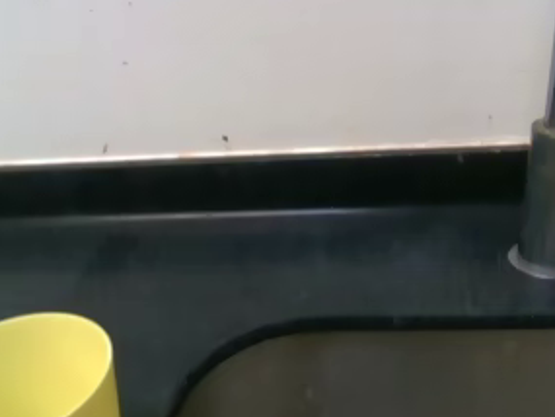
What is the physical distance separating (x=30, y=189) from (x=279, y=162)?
8.85 inches

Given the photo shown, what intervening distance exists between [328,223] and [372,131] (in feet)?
0.321

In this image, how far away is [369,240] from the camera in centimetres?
47.8

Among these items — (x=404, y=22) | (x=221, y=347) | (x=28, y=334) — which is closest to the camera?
(x=28, y=334)

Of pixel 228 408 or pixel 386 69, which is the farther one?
pixel 386 69

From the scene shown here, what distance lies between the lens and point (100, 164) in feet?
1.834

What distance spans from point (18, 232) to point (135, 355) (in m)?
0.215

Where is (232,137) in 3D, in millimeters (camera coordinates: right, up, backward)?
(-40, 62, -559)

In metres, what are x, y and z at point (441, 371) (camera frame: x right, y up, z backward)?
(0.096, -0.095, -0.373)

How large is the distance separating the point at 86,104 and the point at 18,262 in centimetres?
15.0

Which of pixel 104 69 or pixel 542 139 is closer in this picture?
pixel 542 139

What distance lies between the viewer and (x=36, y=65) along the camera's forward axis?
1.783 feet

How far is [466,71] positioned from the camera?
519 millimetres

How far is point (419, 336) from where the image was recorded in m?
0.387

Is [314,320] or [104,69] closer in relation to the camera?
[314,320]

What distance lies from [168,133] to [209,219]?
0.090m

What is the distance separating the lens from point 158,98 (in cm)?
54.9

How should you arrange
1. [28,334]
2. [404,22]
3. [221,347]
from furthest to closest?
[404,22]
[221,347]
[28,334]

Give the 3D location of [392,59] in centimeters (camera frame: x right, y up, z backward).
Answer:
(9.3, 12.1, -51.9)

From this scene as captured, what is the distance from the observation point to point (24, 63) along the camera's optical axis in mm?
543

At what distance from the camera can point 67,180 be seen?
1.833 feet

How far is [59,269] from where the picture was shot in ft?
1.581

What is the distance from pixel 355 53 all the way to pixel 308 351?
0.836 ft
